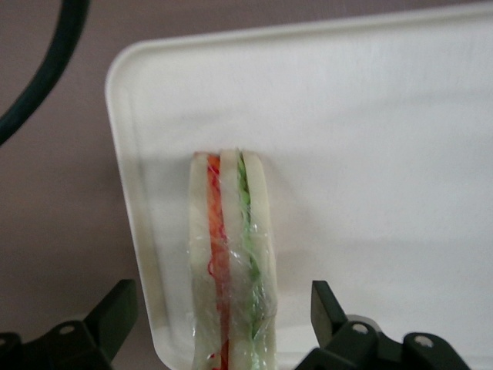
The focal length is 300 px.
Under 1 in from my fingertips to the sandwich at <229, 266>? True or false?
true
